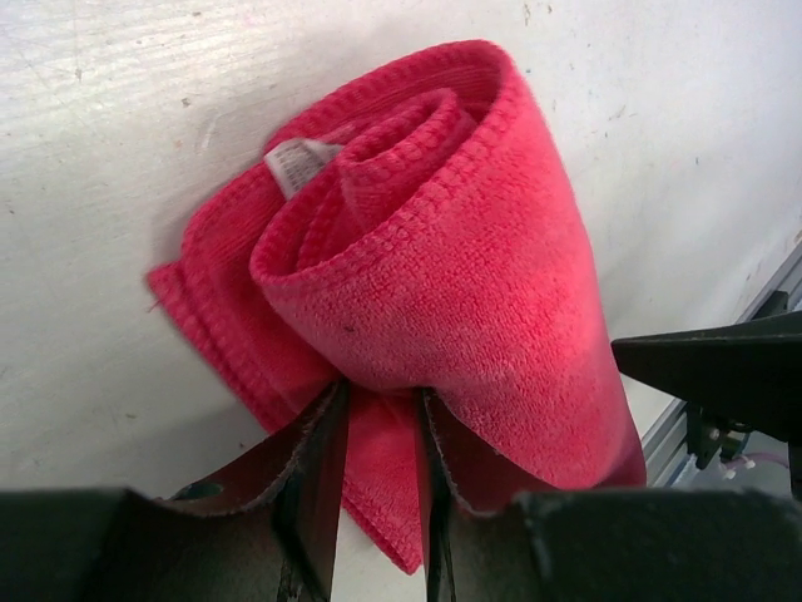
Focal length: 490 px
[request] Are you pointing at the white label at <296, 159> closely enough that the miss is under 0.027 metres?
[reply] Nope
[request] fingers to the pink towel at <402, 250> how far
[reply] 57 millimetres
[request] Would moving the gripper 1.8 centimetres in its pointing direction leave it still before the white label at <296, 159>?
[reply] Yep
